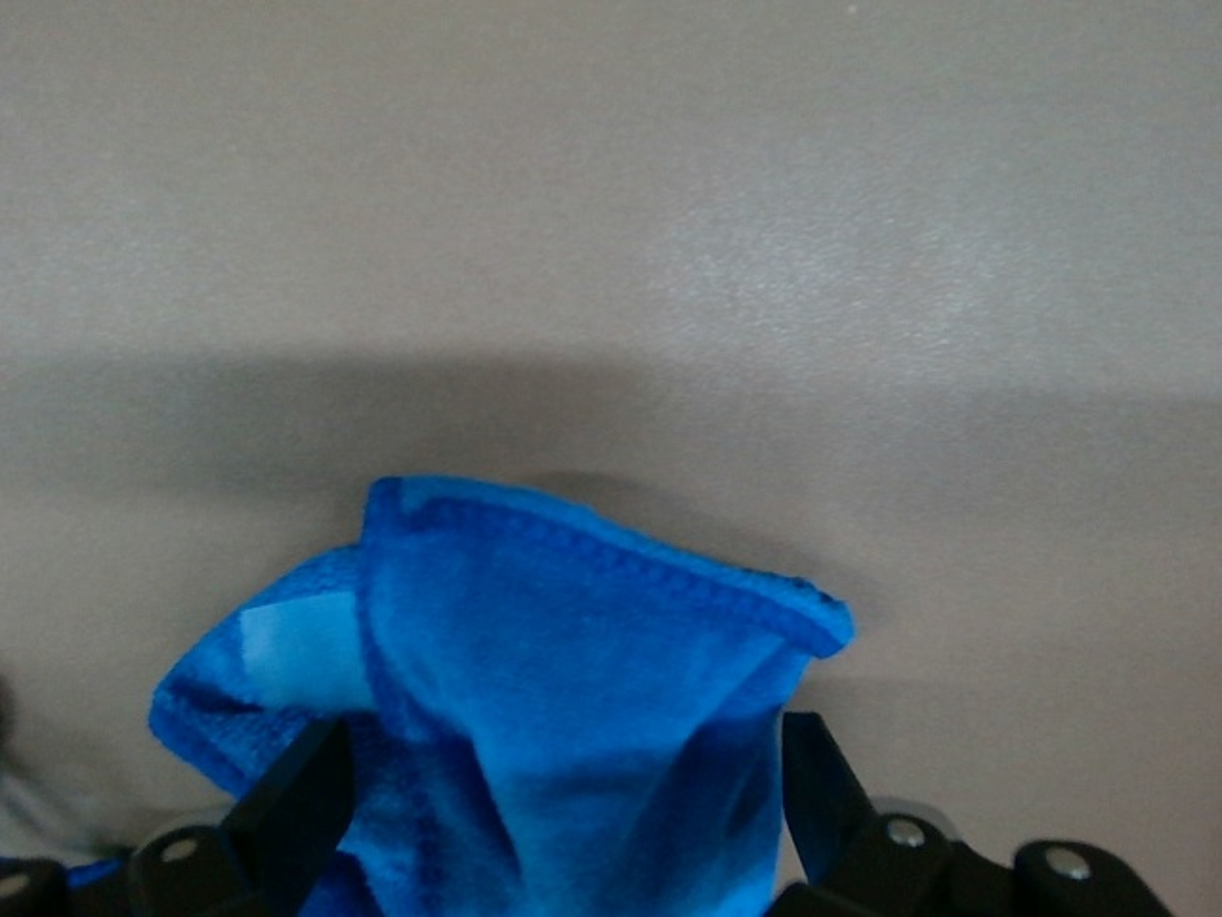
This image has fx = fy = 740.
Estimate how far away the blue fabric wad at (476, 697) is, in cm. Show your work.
True size ≈ 12.5 cm
Opposite edges: (155, 697), (787, 697)
Size in pixels = 787 − 155 = 632 px
Depth = focal length × true size ÷ size in pixels = 740 × 12.5 ÷ 632 = 14.6 cm
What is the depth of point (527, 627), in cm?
13.3
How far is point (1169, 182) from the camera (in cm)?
14.8
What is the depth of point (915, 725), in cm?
16.4
